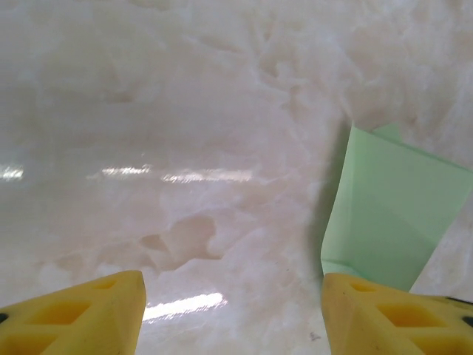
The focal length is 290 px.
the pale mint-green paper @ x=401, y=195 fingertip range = 156 mm
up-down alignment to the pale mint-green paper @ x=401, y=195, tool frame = down: 24 mm
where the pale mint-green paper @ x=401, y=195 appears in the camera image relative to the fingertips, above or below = above
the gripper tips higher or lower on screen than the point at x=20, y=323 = higher
